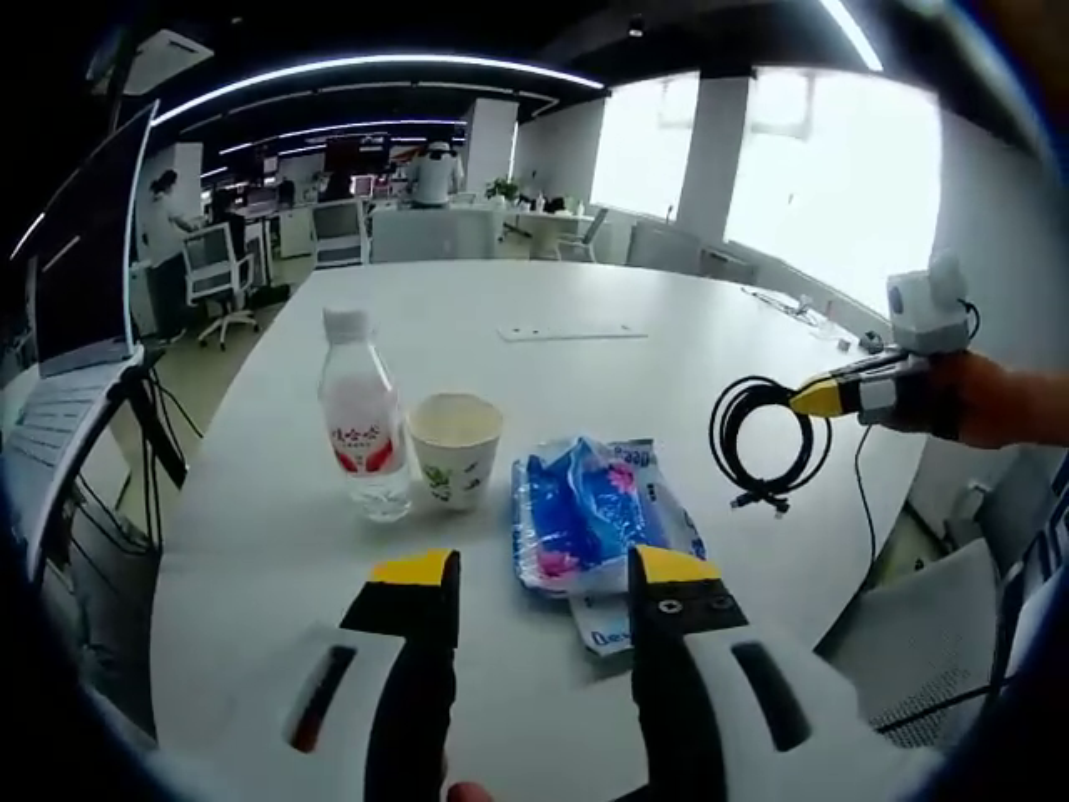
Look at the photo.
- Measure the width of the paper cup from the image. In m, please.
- ~0.058 m
